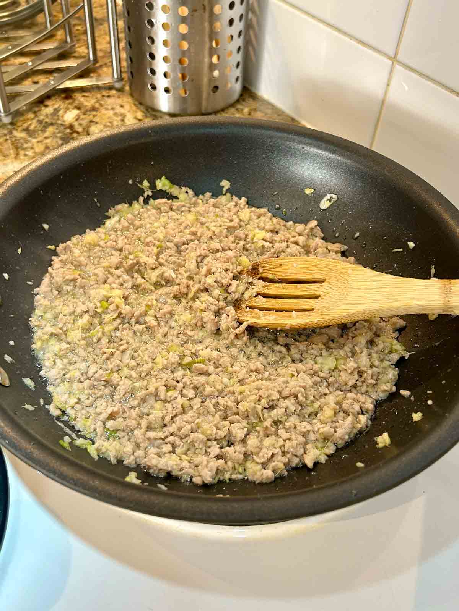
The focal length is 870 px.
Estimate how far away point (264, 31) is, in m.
0.618
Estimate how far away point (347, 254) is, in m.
0.546
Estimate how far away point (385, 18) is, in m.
0.528
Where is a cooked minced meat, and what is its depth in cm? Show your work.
Position in the image: (196, 349)
Opposite edges: (43, 282), (370, 413)
Size in the image = √((370 - 43)² + (413 - 282)²) = 352 px
True size ≈ 20.0 cm
Distance from the camera = focal length · true size / size in the image = 870 · 20.0 / 352 = 49.4 cm
